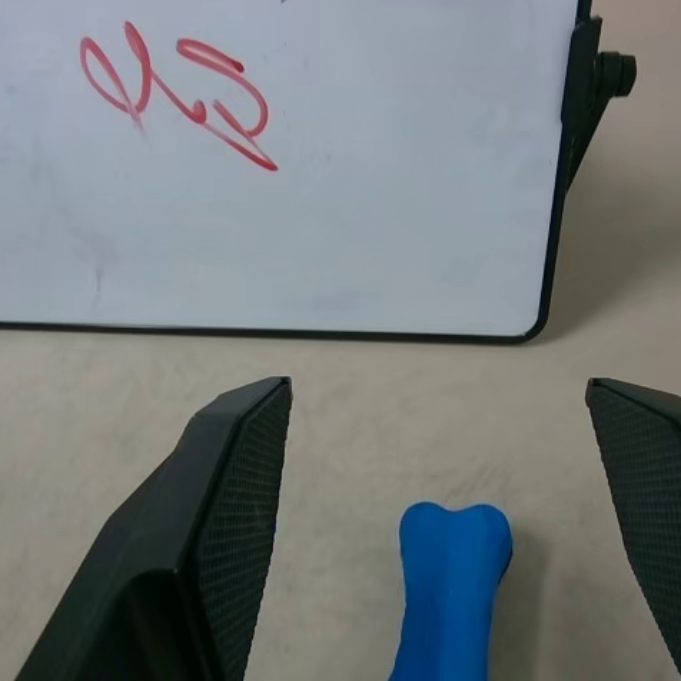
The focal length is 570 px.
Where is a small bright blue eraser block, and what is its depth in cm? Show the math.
Pixel: (455, 551)
Endpoints: (406, 591), (496, 596)
Size in pixels = sqrt((496 - 406)^2 + (596 - 591)^2) = 90 px
Real size: about 2.3 cm
Distance = focal length * real size / size in pixels = 570 * 2.3 / 90 = 14.6 cm
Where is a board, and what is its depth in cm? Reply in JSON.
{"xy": [198, 162], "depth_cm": 20.9}
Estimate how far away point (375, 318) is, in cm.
23.7
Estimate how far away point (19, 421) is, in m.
0.230
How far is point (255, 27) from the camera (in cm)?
17.9
